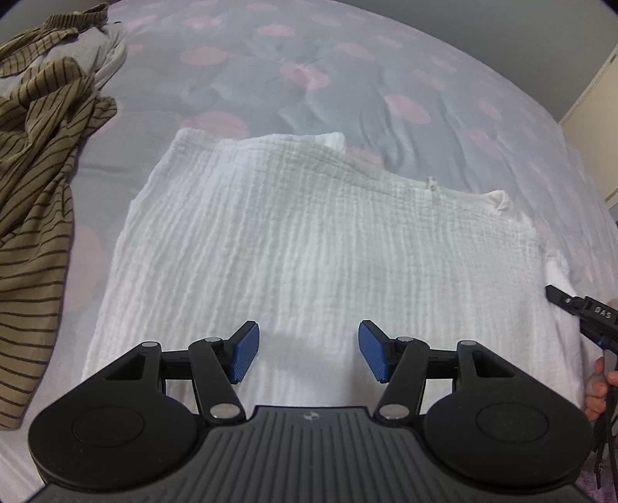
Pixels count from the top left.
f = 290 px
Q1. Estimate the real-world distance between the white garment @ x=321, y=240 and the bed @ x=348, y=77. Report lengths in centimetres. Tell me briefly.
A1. Straight-line distance, the white garment @ x=321, y=240 to the bed @ x=348, y=77: 27.8 cm.

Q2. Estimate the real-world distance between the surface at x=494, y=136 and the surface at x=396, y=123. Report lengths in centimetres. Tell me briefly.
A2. Straight-line distance, the surface at x=494, y=136 to the surface at x=396, y=123: 23.4 cm.

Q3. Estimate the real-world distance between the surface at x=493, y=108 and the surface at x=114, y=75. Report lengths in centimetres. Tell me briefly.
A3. Straight-line distance, the surface at x=493, y=108 to the surface at x=114, y=75: 69.5 cm.

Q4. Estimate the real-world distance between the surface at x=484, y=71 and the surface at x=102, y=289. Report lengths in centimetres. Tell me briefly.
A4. Straight-line distance, the surface at x=484, y=71 to the surface at x=102, y=289: 105.1 cm.

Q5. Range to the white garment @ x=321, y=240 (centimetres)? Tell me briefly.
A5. Relative to the camera, the white garment @ x=321, y=240 sits at a depth of 20.8 cm.

